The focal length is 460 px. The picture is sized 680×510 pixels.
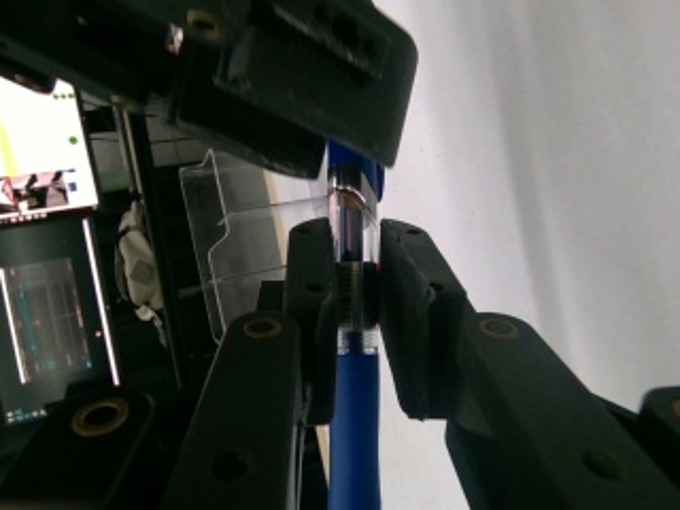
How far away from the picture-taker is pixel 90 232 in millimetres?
1583

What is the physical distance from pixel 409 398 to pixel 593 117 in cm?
12.3

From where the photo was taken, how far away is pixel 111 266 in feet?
5.298

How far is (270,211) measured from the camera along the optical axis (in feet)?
1.008

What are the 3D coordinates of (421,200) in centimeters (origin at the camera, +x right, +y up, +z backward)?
(4.3, 2.9, -24.8)

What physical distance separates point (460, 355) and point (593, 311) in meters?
0.119

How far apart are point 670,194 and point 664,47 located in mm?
42

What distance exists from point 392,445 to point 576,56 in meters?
0.270

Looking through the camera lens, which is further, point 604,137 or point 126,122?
point 126,122

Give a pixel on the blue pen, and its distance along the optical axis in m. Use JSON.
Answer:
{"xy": [349, 423], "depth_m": 0.093}

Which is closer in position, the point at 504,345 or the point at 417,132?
the point at 504,345

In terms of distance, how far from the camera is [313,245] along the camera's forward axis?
0.312 ft

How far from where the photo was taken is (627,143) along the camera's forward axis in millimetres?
146

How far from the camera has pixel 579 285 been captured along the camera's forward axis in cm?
17.1

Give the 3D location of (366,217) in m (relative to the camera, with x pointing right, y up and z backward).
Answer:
(0.006, 0.008, -0.099)

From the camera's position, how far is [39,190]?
4.875 feet

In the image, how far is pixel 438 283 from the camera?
0.270 feet
